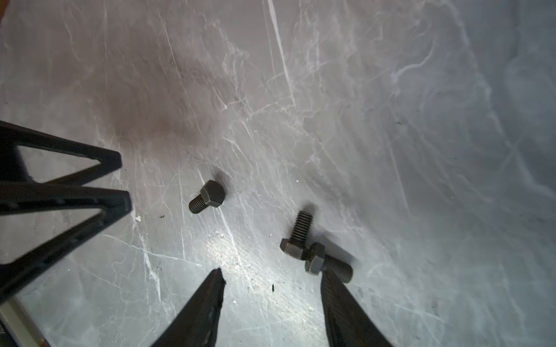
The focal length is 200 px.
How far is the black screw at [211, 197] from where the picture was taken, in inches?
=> Looks like 6.8 inches.
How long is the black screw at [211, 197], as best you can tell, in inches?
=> 1.3 inches, roughly.
